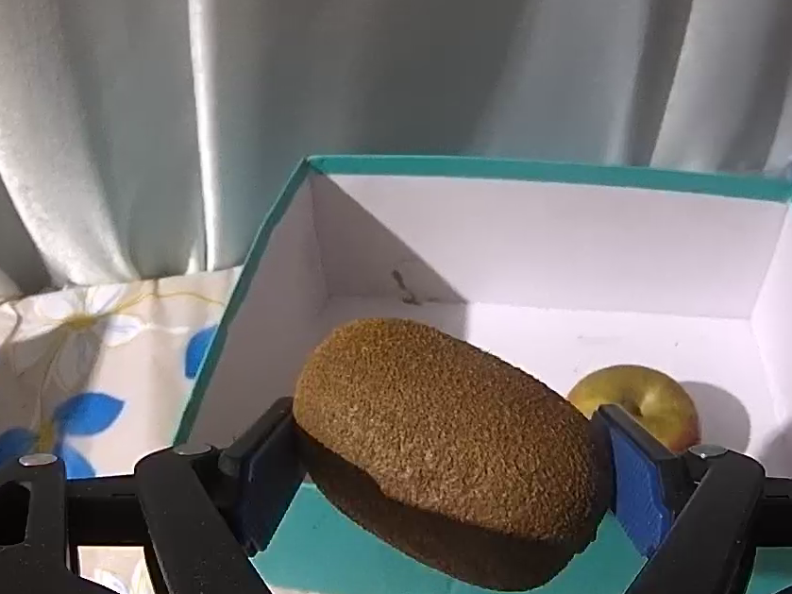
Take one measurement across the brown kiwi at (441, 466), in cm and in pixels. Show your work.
True size ≈ 4.2 cm
Edge pixels: (399, 551), (496, 357)
Size in the image = sqrt((496 - 399)^2 + (551 - 357)^2) = 217 px
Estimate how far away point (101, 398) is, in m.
0.394
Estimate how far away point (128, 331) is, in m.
0.437
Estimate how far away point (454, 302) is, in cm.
45.2
